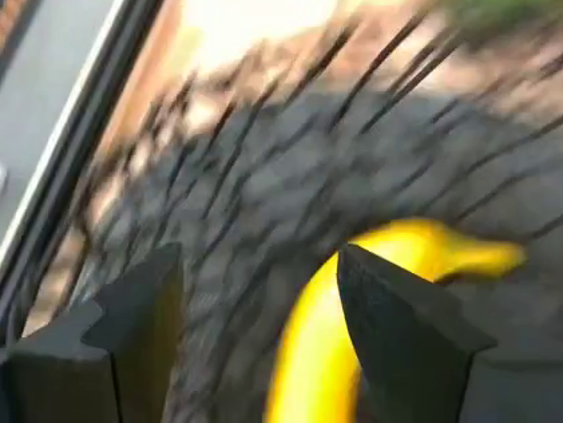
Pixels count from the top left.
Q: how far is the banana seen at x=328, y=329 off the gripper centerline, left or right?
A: right by 1.4 inches
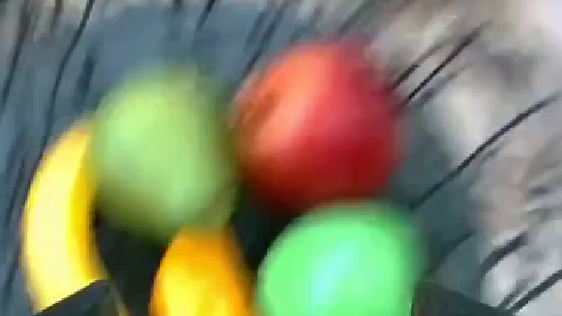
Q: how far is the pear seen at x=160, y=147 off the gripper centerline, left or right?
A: left by 1.5 inches
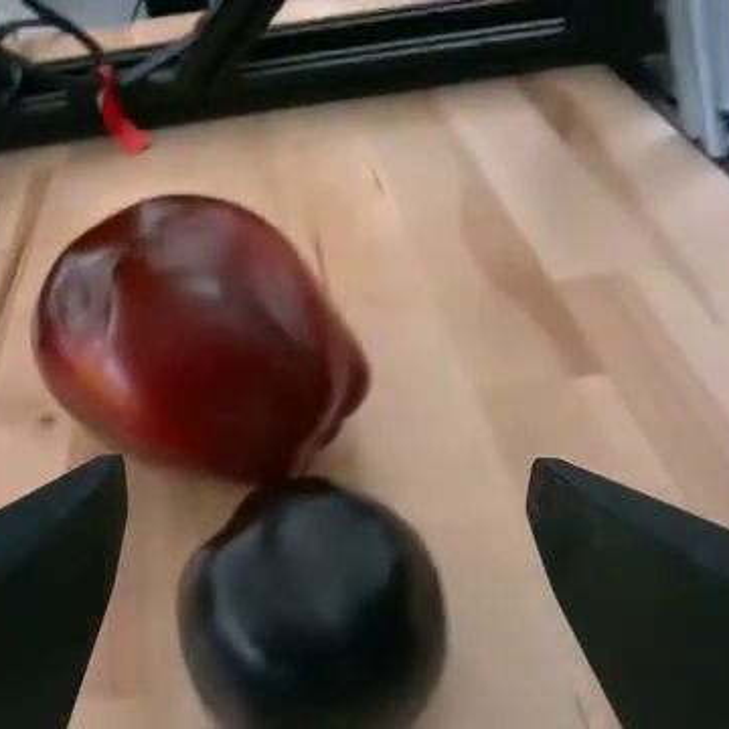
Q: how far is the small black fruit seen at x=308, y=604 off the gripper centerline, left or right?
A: left by 0.1 inches
